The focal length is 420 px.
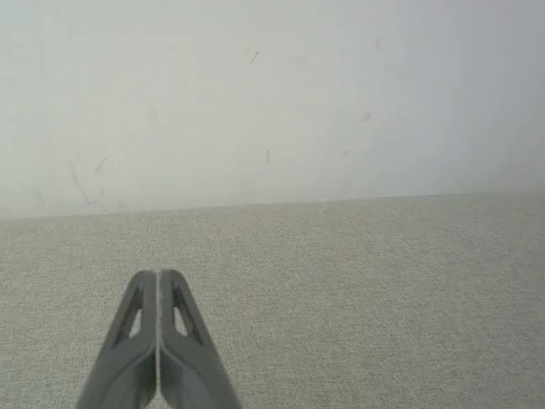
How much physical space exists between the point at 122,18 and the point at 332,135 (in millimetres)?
305

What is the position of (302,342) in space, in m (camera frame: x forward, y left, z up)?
(0.274, -0.018, -0.088)

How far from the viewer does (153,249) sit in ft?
1.168

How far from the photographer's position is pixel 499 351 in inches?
11.37

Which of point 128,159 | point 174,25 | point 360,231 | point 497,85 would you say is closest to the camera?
point 360,231

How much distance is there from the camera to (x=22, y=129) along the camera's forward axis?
18.99 inches

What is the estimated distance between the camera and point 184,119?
1.740 ft

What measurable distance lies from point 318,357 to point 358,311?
5.4 centimetres

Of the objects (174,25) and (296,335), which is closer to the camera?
(296,335)

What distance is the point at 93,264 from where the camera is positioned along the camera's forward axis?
0.328 meters

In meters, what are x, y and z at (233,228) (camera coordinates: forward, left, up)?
(0.398, 0.037, -0.023)

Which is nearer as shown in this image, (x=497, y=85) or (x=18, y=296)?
(x=18, y=296)

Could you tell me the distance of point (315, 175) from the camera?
0.624 metres

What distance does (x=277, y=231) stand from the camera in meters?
0.399

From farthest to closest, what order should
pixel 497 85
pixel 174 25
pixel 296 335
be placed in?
pixel 497 85 → pixel 174 25 → pixel 296 335

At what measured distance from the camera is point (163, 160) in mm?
553

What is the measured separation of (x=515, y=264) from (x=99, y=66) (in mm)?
453

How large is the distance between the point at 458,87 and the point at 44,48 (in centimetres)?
51.5

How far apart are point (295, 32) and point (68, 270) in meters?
0.370

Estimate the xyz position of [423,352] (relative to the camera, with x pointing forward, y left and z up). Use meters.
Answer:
(0.281, -0.091, -0.092)

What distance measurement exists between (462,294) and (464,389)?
9.0 cm

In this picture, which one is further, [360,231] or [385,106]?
[385,106]

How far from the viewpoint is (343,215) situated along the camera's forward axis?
17.29 inches
